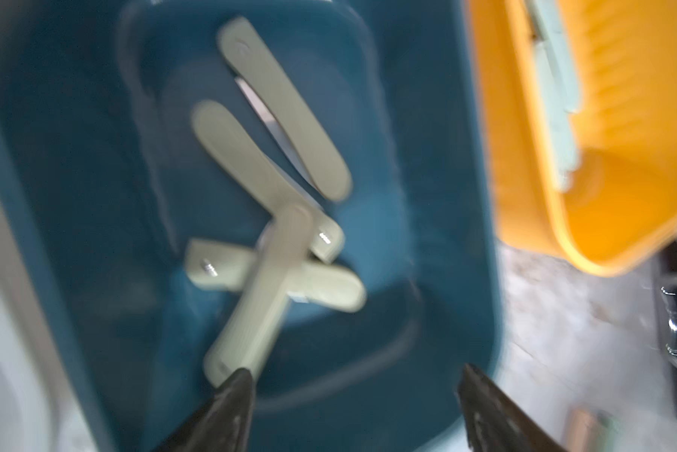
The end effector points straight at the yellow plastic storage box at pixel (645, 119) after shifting twenty-two centimetres to the right and seven centimetres up.
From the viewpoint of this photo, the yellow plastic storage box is twenty centimetres away.
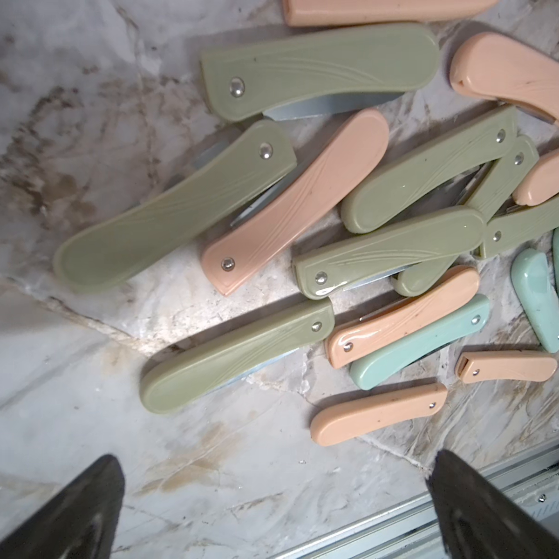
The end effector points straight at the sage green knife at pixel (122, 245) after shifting six centimetres to the left and five centimetres up.
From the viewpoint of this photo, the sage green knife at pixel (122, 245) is eleven centimetres away.
